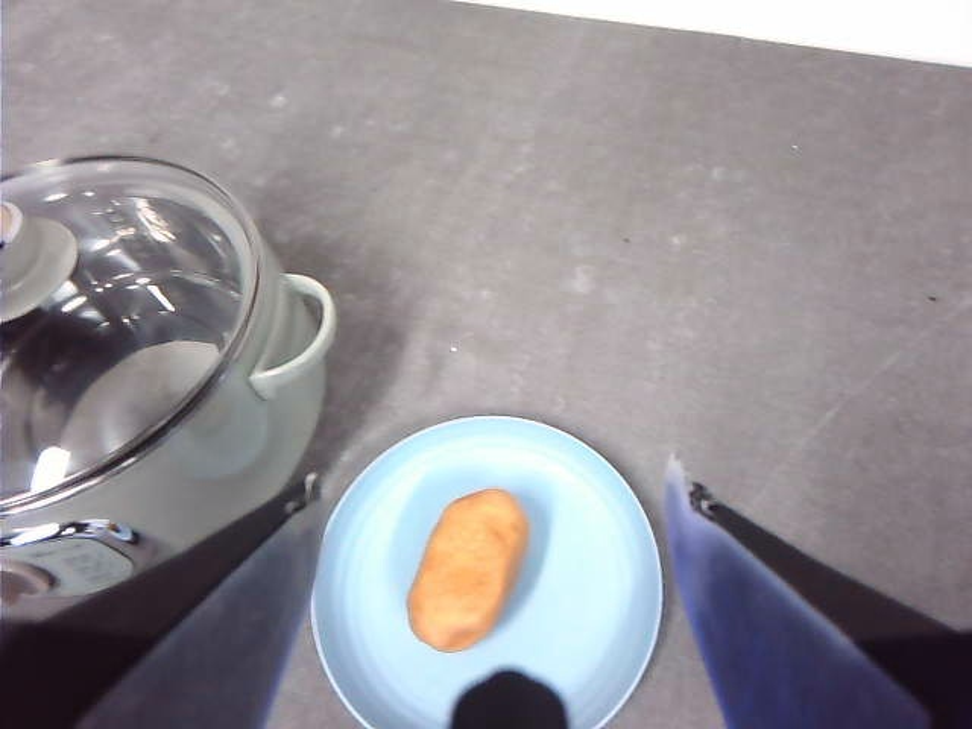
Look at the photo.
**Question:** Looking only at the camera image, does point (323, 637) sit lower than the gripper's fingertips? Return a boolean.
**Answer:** True.

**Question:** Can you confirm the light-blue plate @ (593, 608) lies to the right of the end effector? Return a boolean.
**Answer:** True

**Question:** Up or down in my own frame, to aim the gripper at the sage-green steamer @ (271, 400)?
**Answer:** Down.

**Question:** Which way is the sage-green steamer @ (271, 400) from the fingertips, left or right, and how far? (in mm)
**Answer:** Left 125 millimeters.

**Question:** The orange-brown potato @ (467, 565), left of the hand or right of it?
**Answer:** Left.

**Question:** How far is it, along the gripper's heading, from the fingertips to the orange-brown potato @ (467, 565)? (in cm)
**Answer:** Roughly 18.1 centimeters.

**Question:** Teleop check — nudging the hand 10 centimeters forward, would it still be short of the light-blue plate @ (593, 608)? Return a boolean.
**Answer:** True

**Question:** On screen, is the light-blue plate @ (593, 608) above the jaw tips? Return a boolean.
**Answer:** False.

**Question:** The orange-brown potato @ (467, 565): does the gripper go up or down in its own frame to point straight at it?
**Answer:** Down.

